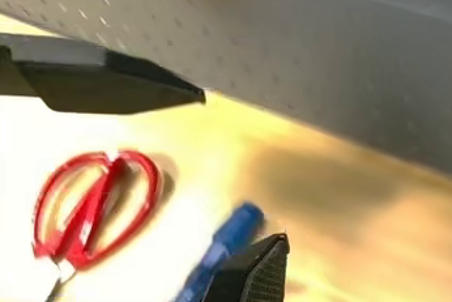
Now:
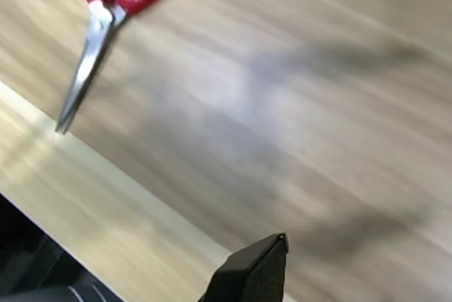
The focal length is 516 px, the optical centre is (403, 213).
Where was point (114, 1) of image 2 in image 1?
[63, 257]
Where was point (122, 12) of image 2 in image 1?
[70, 268]
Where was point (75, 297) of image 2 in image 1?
out of view
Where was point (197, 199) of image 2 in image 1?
out of view
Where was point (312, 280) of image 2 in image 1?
out of view
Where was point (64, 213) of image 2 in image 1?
out of view
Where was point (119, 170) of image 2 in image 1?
out of view
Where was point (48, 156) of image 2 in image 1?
out of view
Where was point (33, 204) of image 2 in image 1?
out of view
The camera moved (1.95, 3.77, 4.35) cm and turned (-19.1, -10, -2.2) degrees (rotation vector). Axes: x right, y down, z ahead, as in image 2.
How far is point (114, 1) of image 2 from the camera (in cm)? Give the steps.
Match in image 1: (63, 257)
Lens distortion: too large to triangulate
Estimated depth ≈ 33.1 cm
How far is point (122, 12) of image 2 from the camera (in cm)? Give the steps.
Match in image 1: (70, 268)
Lens distortion: too large to triangulate
Estimated depth ≈ 32.8 cm
